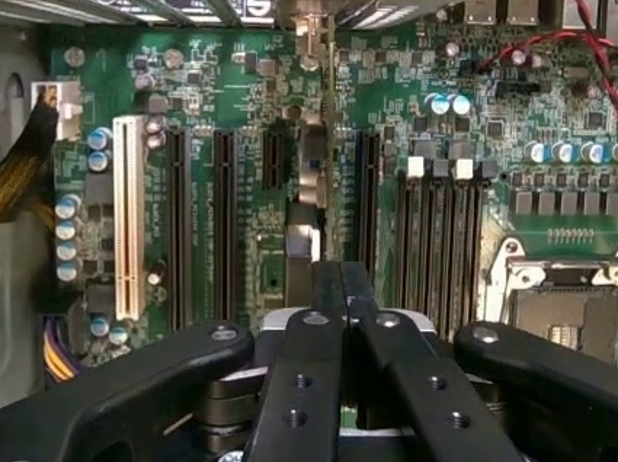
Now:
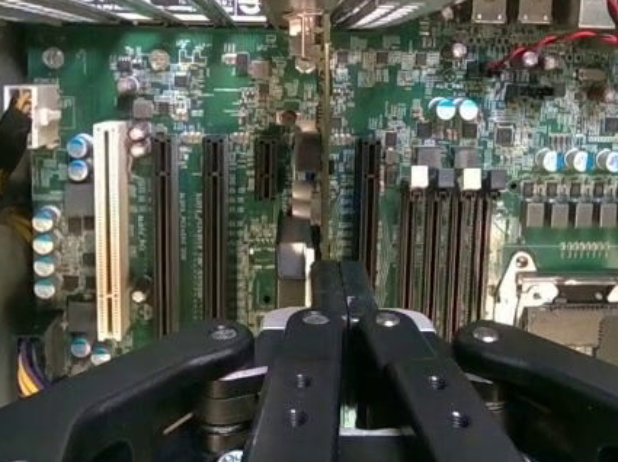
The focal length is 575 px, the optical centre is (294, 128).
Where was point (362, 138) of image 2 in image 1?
[363, 131]
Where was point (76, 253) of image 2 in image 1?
[95, 239]
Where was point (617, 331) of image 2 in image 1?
[600, 312]
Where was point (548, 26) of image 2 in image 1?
[535, 27]
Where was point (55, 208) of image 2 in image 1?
[77, 197]
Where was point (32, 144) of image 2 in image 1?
[57, 137]
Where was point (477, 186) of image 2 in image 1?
[469, 176]
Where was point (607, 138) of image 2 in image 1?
[590, 132]
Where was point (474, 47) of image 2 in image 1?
[467, 46]
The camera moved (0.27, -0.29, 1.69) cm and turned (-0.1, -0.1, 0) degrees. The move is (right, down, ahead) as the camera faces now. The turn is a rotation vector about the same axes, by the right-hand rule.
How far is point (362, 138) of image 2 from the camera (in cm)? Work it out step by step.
Match in image 1: (363, 131)
Lens distortion: small
Without the rotation = (363, 131) rotated by (0.1, 0.1, 0) degrees = (364, 130)
Parallax in y = 130 - 138 = -8 px, too small to triangulate
Estimated depth ~ 22.9 cm
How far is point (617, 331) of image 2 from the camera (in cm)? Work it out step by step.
Match in image 1: (600, 312)
Lens distortion: small
Without the rotation = (600, 312) rotated by (0.1, 0.1, 0) degrees = (601, 311)
Parallax in y = 311 - 331 = -20 px
Pixels from centre = 311 - 128 = 183 px
Depth = (focal length * move down - pixels from centre * move ahead) / parallax = (575 * (-0.29) - 183 * 1.69) / (-20) = (-166.75 - 309.27) / (-20) = -476.02 / (-20) = 23.8 cm
